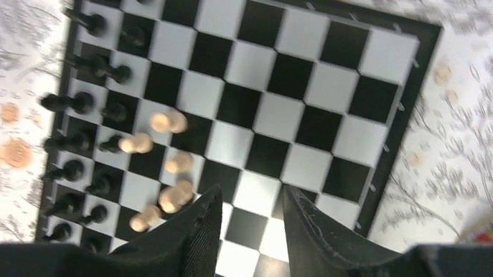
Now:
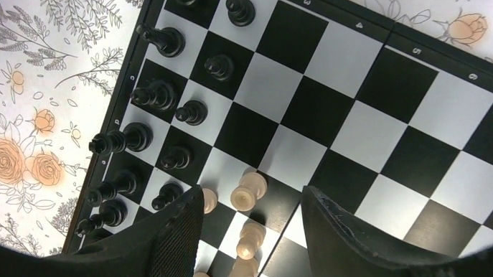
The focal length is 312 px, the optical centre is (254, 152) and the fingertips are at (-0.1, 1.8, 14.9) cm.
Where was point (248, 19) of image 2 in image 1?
out of view
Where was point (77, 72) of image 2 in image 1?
[32, 67]
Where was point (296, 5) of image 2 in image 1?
out of view
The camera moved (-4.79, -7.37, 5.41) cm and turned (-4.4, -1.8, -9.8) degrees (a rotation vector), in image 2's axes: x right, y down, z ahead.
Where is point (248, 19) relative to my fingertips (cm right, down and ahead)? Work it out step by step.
Same point in image 1: out of view, so can't triangulate
Estimated depth ≈ 17.6 cm
Right of the camera = (x - centre x) * depth / focal length = (248 - 254) * 17.6 / 312 = -0.3 cm
Down from the camera = (y - centre y) * depth / focal length = (19 - 152) * 17.6 / 312 = -7.5 cm
From the fingertips = (right, down, depth) - fingertips = (-0.3, -7.5, 17.6) - (-0.1, 1.8, 14.9) = (-0.2, -9.3, 2.7) cm
Between the fingers? no
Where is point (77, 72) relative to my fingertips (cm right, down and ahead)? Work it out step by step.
Same point in image 1: (32, 67)
Lens distortion: small
Corrected for the turn = (32, 67) rotated by (4.4, 1.8, 9.8) degrees = (60, 6)
Shift in y = 6 - 72 = -66 px
Pixels from centre = 6 - 152 = -146 px
Depth = (focal length * move down - pixels from centre * move ahead) / shift = (312 * (-7.37) - (-146) * 5.41) / (-66) = (-2299.44 - (-789.86)) / (-66) = -1509.58 / (-66) = 22.9 cm
Right of the camera ≈ -13.2 cm
Down from the camera ≈ -5.9 cm
From the fingertips = (right, down, depth) - fingertips = (-13.2, -5.9, 22.9) - (-0.1, 1.8, 14.9) = (-13.1, -7.7, 8.0) cm
Between the fingers? no
